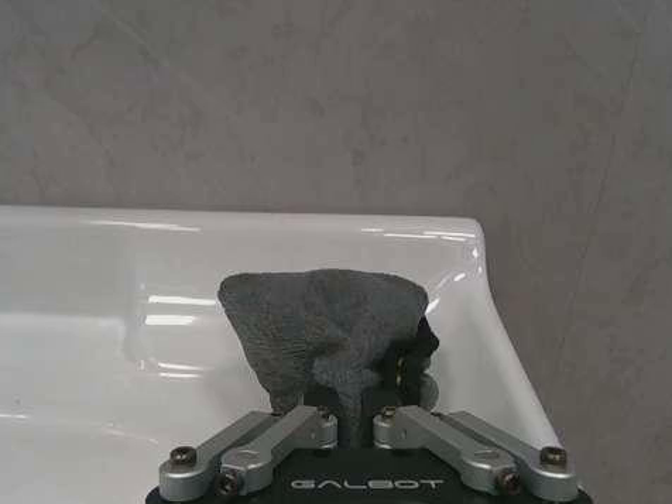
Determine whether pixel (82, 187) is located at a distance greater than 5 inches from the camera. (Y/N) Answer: Y.
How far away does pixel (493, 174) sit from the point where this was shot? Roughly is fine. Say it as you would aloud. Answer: Thirteen inches.
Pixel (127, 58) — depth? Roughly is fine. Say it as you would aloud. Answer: Twelve inches.
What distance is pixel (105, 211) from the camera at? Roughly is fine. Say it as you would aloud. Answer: Thirteen inches.
